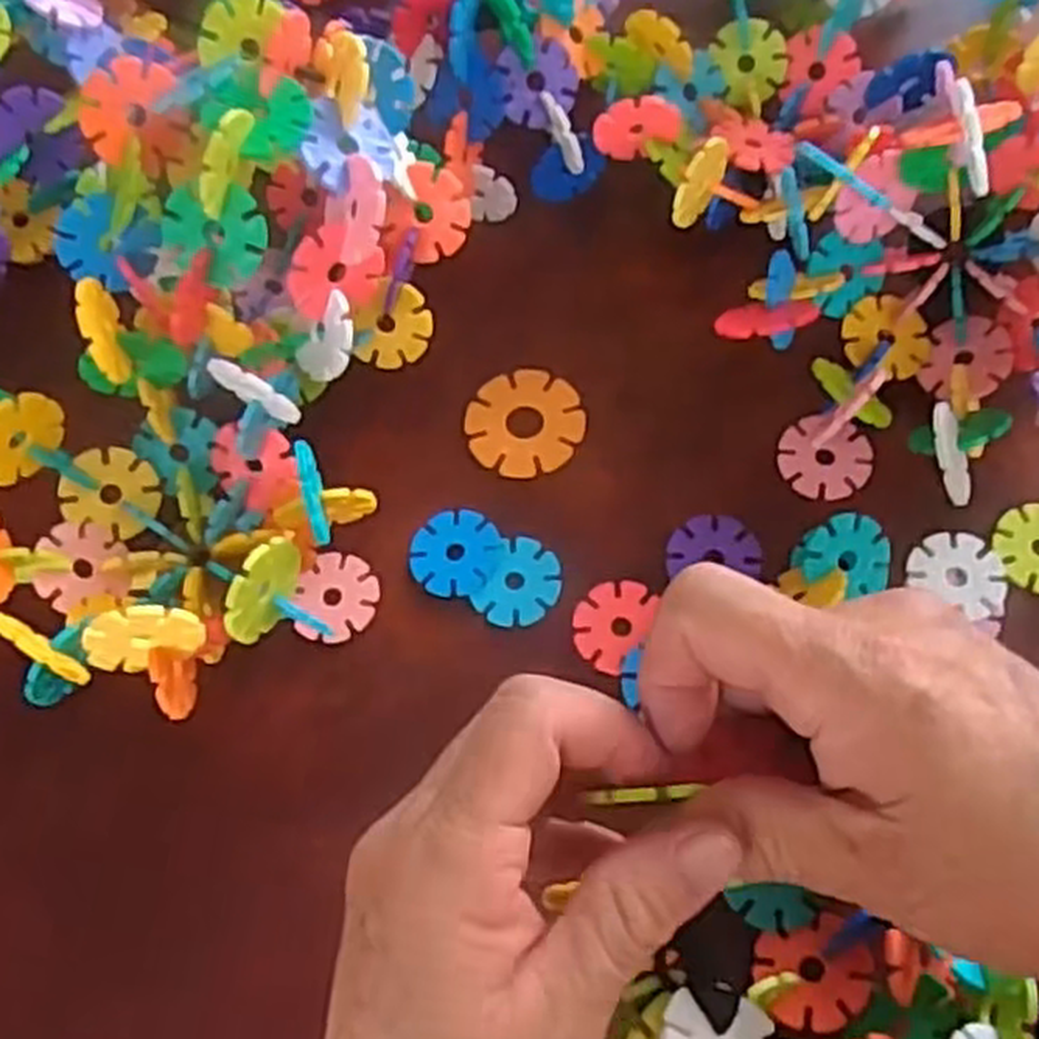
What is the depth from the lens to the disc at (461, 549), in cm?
37.1
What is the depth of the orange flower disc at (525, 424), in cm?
39.1
